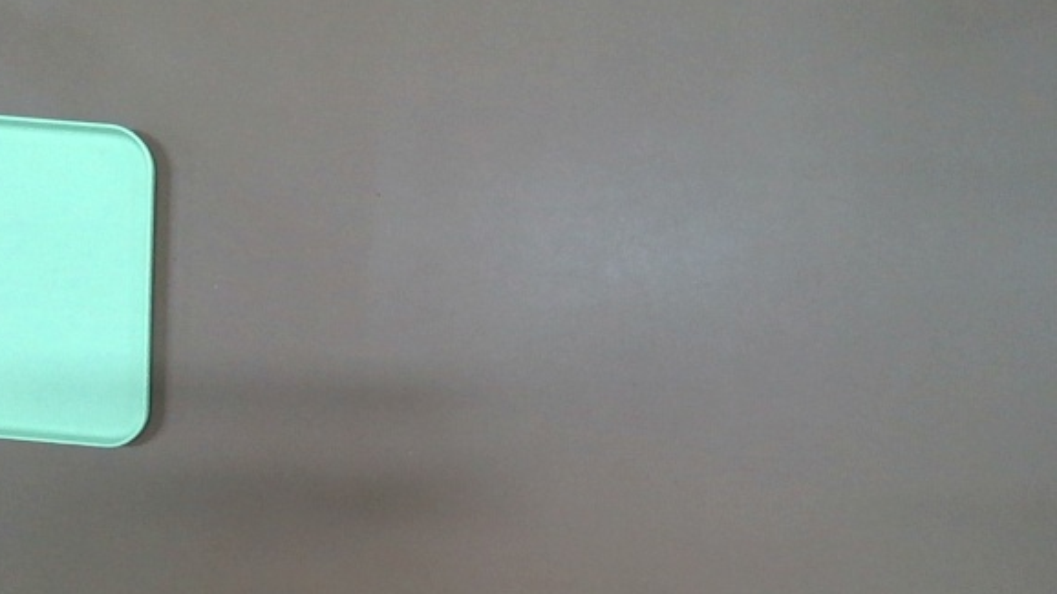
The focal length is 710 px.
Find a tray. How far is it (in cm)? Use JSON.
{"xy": [19, 218], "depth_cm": 58.4}
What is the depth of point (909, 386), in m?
0.583
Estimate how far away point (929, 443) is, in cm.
58.9
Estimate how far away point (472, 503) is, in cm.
60.8
